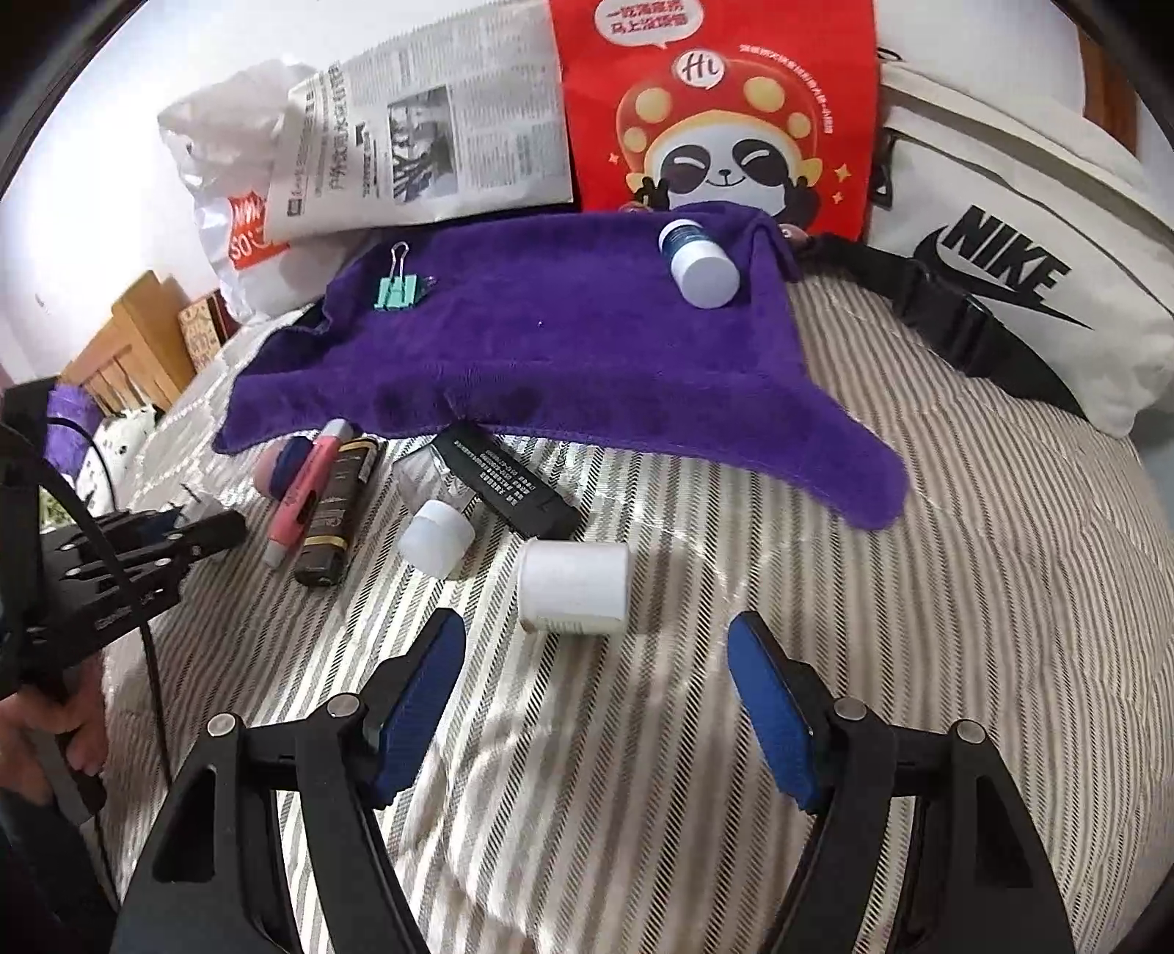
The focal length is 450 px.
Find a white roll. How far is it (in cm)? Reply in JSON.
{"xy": [574, 588], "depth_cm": 12.3}
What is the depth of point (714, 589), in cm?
14.4
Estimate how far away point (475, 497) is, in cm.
17.8
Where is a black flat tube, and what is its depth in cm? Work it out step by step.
Position in the image: (507, 489)
Edge pixels: (488, 507), (525, 464)
Size in the image = √((525 - 488)² + (507 - 464)²) = 57 px
Physical size ≈ 2.2 cm
Depth = focal length × physical size / size in the image = 450 × 2.2 / 57 = 17.4 cm
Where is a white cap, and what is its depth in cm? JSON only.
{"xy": [437, 540], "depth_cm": 14.9}
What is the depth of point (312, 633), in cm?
14.8
